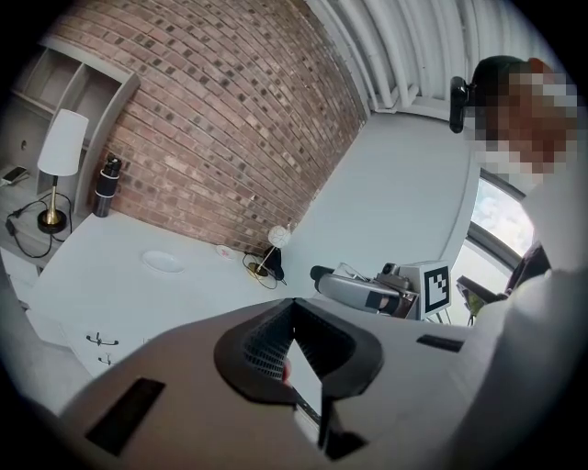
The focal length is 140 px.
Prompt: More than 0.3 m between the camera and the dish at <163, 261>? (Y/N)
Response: Y

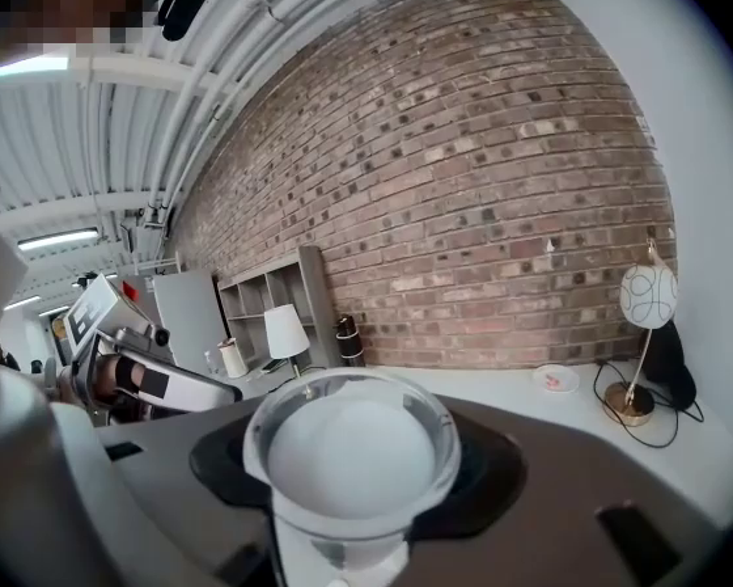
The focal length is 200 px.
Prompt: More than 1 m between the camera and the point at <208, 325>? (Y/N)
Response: Y

